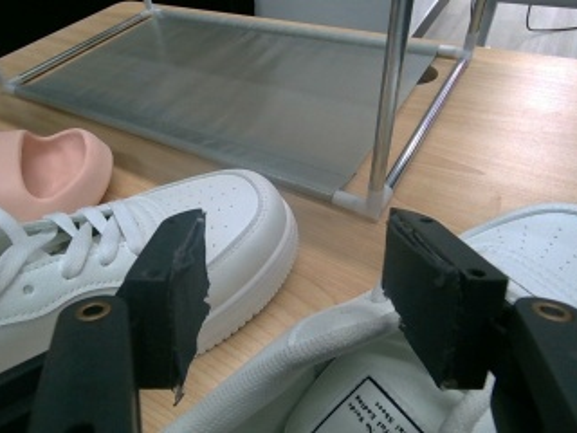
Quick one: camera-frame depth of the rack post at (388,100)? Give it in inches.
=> 8 inches.
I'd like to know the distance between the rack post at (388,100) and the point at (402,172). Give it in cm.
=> 11 centimeters.
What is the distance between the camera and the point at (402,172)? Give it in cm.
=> 31 centimeters.
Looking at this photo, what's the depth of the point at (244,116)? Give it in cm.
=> 38 centimeters.
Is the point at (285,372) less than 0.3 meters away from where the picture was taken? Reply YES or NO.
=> YES.
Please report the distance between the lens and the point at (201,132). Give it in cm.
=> 37 centimeters.
